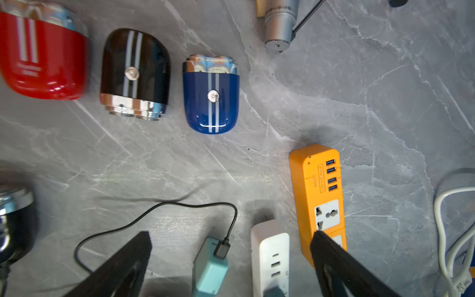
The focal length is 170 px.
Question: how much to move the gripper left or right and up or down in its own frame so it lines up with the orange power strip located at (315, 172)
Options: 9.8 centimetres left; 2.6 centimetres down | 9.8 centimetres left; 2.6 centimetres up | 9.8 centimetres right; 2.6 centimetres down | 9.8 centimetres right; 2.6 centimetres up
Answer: 9.8 centimetres right; 2.6 centimetres down

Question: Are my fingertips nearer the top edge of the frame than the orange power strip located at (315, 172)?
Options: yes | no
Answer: no

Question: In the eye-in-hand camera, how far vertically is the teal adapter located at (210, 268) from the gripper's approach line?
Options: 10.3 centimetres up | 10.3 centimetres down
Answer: 10.3 centimetres down

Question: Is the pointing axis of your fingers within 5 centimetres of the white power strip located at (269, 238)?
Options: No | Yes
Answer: No

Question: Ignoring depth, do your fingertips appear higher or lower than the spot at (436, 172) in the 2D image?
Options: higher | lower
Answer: lower

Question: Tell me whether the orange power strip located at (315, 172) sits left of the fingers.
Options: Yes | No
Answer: No

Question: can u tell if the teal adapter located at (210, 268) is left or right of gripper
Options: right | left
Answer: left

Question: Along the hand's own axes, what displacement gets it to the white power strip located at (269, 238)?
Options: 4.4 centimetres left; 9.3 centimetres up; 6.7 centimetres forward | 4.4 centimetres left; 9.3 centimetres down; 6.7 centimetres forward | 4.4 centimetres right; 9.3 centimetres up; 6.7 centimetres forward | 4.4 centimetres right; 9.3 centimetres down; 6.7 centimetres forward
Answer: 4.4 centimetres right; 9.3 centimetres down; 6.7 centimetres forward

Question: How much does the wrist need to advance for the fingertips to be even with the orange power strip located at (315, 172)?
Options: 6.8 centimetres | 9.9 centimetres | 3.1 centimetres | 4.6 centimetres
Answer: 9.9 centimetres

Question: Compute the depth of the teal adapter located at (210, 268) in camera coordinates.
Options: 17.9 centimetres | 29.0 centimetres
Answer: 17.9 centimetres

